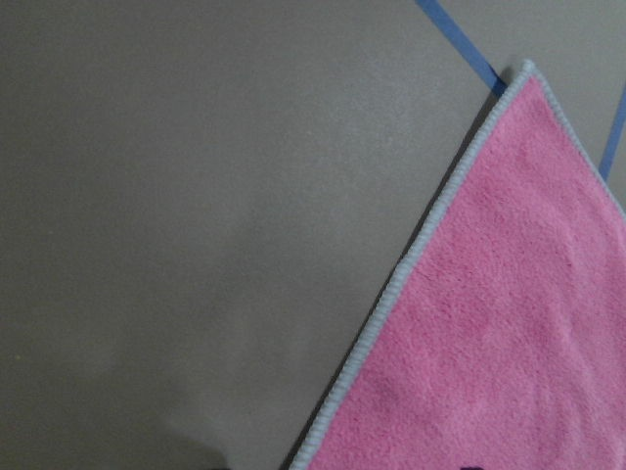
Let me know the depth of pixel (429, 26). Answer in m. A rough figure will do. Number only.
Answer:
0.20
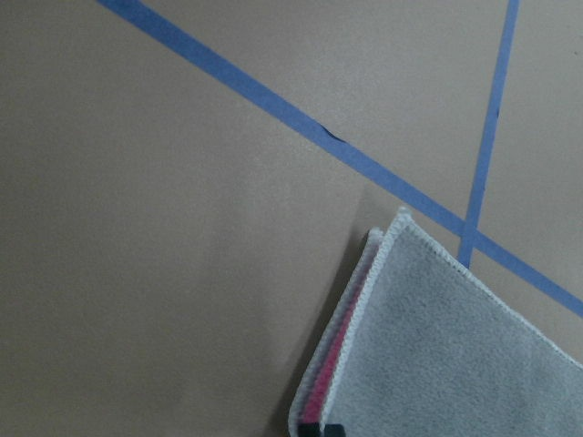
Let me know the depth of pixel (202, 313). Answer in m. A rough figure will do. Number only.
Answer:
0.15
